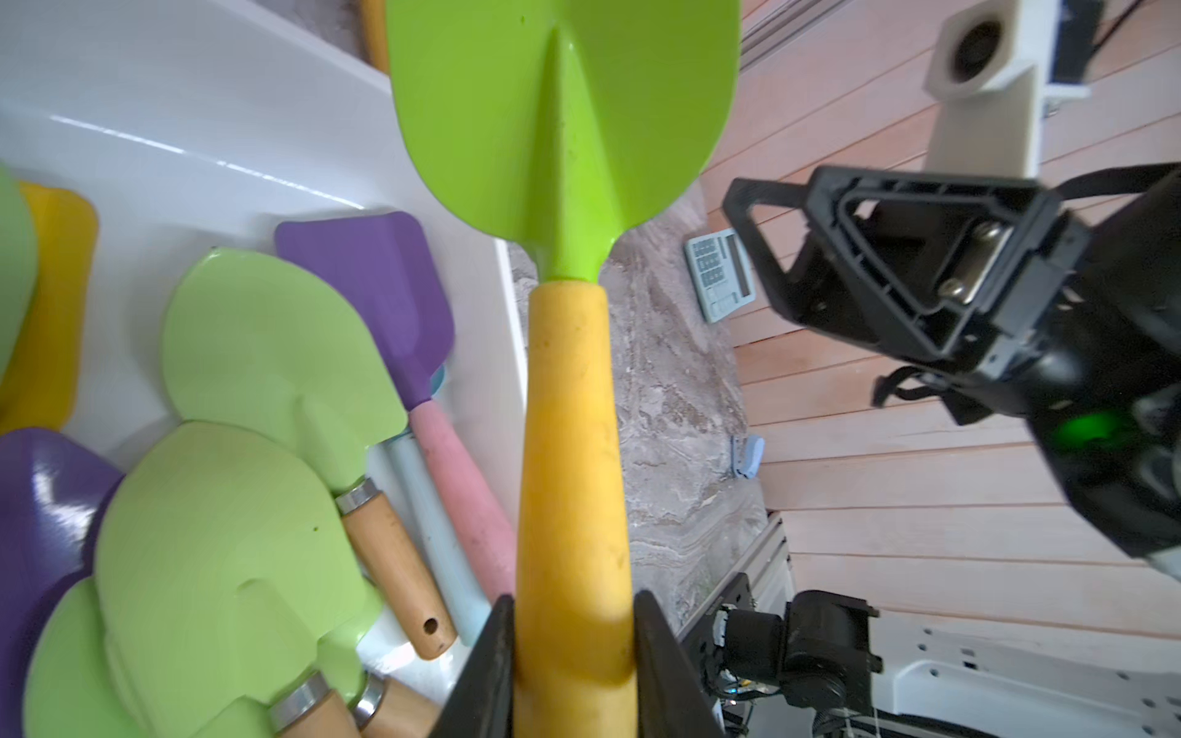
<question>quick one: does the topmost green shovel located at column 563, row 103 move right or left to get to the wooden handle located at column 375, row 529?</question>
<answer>left</answer>
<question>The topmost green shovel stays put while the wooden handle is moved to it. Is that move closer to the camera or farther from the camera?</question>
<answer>closer</answer>
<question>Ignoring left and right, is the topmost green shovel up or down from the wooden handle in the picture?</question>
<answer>up</answer>
